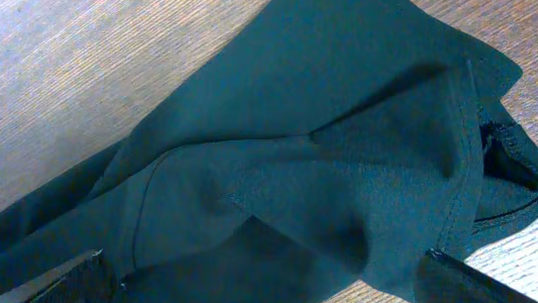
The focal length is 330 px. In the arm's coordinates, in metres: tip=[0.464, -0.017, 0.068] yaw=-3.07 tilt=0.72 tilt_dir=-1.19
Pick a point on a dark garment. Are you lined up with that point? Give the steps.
Dark garment: pixel (333, 157)
Going straight down, the gripper lands at: (298, 253)
Error right in the picture: about 0.019 m
Error up in the picture: about 0.045 m
Picture right, in the arm's axes = (cos(yaw), sin(yaw)) = (cos(-3.07), sin(-3.07)) = (-0.997, -0.072)
Picture up, in the arm's axes = (-sin(yaw), cos(yaw)) = (0.072, -0.997)
Move = error right * picture right + error up * picture up = 0.019 * (-0.997, -0.072) + 0.045 * (0.072, -0.997) = (-0.016, -0.046) m
Target = tip + move = (0.464, -0.017) + (-0.016, -0.046) = (0.448, -0.063) m
Length of the move = sqrt((-0.016)^2 + (-0.046)^2) = 0.049 m
Lined up (within 0.02 m)? 0.049 >= 0.02, so no
